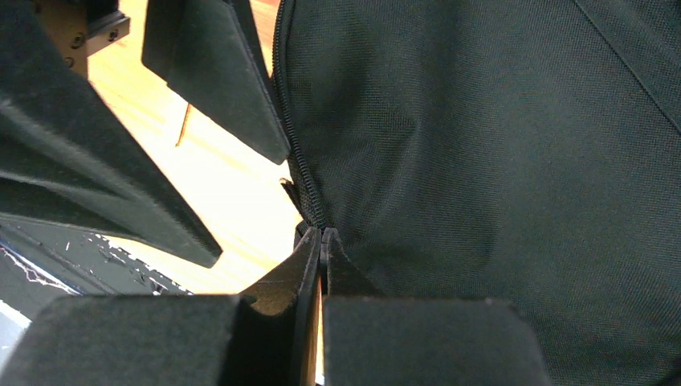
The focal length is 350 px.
Prompt: What is the depth value of the spot at pixel [336, 76] in cm?
Response: About 17.6cm

Prompt: Next: depth of the spot at pixel [443, 200] minus depth of the spot at pixel [62, 23]. In cm, please.
Response: About 8.0cm

Prompt: Camera distance of the spot at pixel [138, 17] in cm?
Response: About 30.8cm

Prompt: Q: distance between the spot at pixel [443, 200] and the spot at pixel [336, 76] in cm?
Response: About 8.7cm

